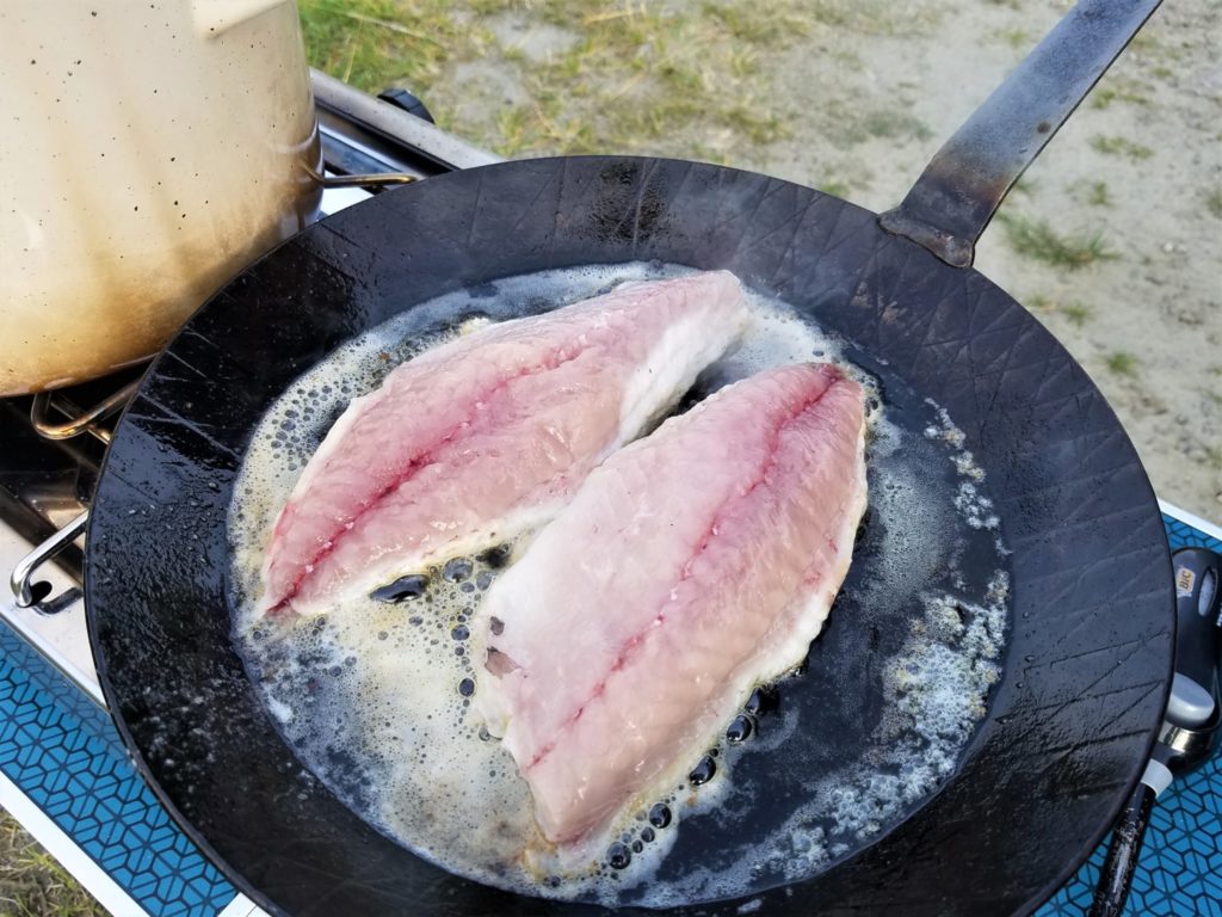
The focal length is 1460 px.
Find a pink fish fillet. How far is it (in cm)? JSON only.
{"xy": [670, 596], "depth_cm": 36.4}
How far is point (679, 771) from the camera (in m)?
0.359
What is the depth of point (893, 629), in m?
0.384
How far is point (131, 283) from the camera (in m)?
0.378
